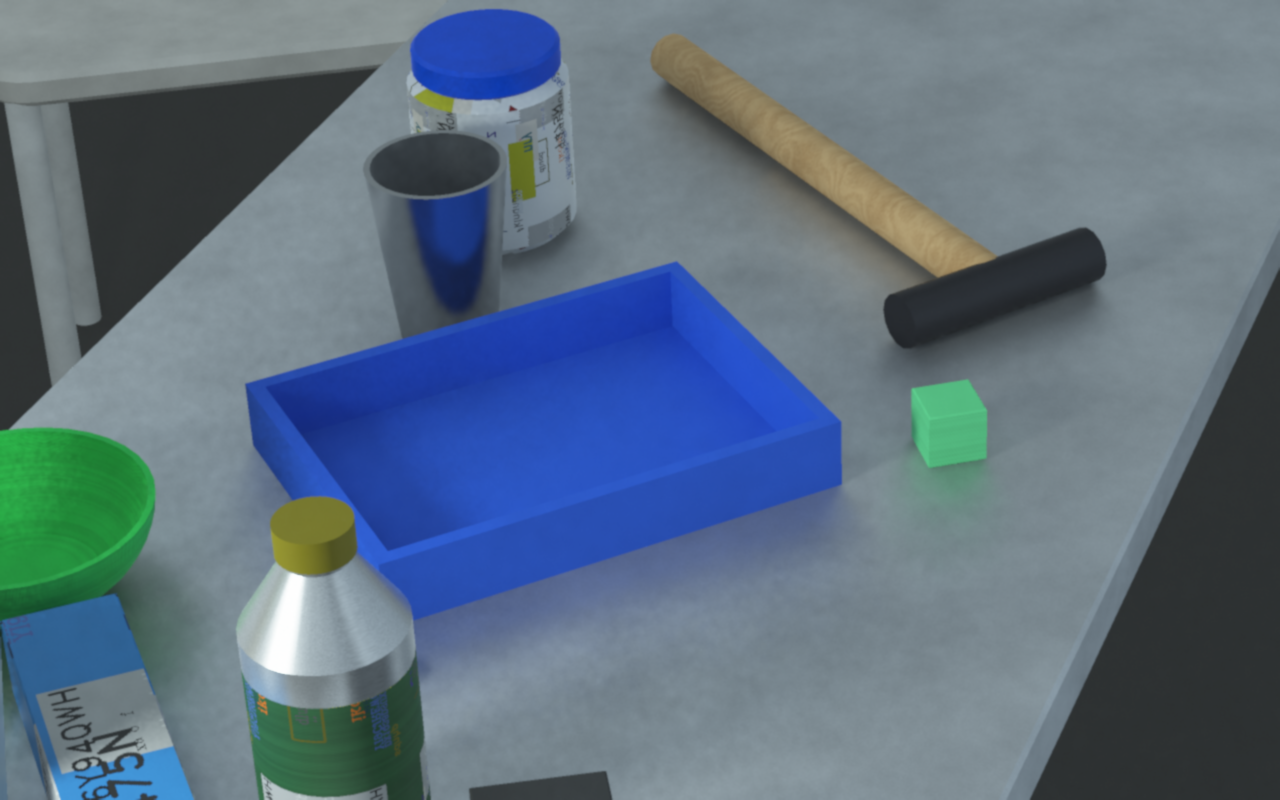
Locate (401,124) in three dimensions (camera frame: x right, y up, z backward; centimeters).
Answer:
(-12.7, 14.7, -170.1)

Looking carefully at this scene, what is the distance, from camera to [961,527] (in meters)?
1.367

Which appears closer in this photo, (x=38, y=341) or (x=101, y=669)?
(x=101, y=669)

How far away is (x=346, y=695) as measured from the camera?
1.136 meters

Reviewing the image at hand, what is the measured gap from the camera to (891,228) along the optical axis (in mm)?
1552

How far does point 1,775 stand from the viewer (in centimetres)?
119.2

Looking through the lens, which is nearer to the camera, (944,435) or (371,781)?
(371,781)

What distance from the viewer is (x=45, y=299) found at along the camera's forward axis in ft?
8.698

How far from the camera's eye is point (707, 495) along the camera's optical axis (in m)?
1.366

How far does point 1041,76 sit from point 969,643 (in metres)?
0.506

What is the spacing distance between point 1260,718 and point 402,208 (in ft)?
4.155

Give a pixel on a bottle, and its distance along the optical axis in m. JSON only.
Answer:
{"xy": [330, 668], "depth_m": 1.129}

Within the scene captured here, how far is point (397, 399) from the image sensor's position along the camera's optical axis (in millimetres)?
1459

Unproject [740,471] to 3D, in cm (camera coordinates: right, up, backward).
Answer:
(4.3, -3.1, -136.8)

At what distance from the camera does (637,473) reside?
1.406m

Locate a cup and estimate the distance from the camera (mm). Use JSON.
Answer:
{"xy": [439, 225], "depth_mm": 1456}

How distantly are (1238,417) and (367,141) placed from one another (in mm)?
1385

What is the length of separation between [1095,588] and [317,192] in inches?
20.07

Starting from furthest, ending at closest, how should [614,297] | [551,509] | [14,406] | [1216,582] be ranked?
[14,406]
[1216,582]
[614,297]
[551,509]
